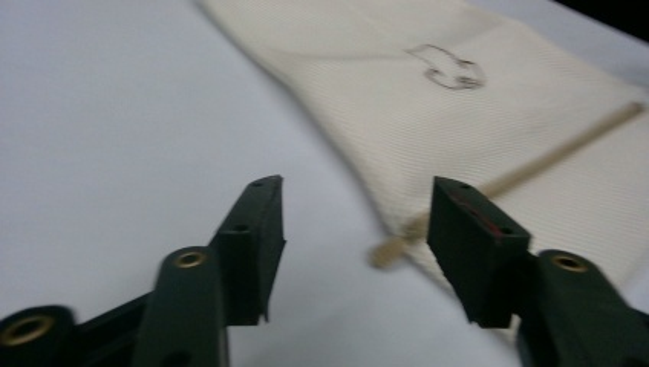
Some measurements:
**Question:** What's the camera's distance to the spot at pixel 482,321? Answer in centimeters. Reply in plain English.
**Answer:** Relative to the camera, the spot at pixel 482,321 sits at a depth of 7.4 centimeters.

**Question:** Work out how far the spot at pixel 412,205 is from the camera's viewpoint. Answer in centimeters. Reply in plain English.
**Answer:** The spot at pixel 412,205 appears at a camera distance of 18.5 centimeters.

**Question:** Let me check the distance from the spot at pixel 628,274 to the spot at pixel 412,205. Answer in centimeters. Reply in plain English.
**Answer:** The segment joining the spot at pixel 628,274 and the spot at pixel 412,205 has a length of 12.1 centimeters.

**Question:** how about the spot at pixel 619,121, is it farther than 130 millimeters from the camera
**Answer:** Yes

